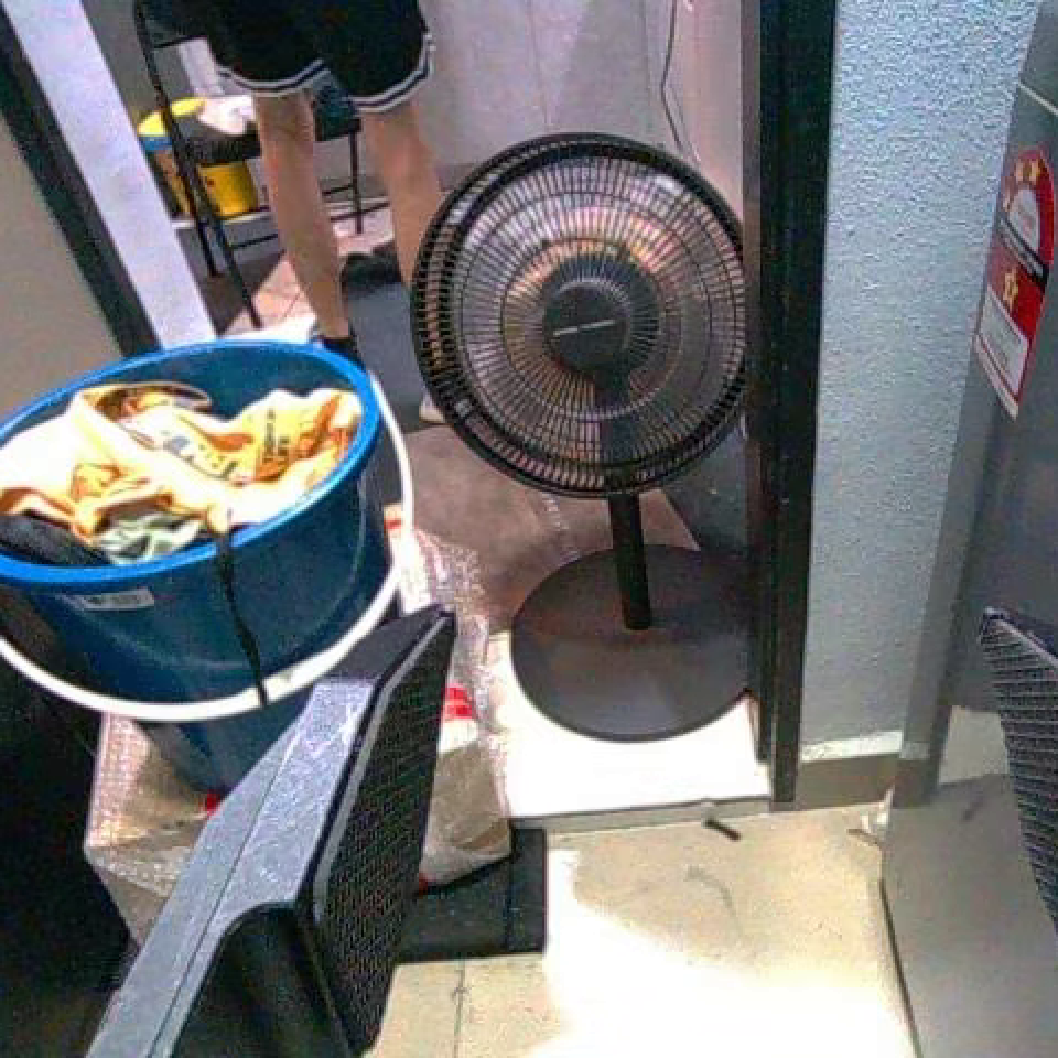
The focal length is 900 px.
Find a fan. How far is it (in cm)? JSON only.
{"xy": [578, 314], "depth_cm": 79.9}
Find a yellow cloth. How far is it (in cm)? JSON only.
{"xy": [133, 450], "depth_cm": 66.4}
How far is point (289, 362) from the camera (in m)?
0.728
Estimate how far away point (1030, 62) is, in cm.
41.5
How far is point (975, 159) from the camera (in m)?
0.550
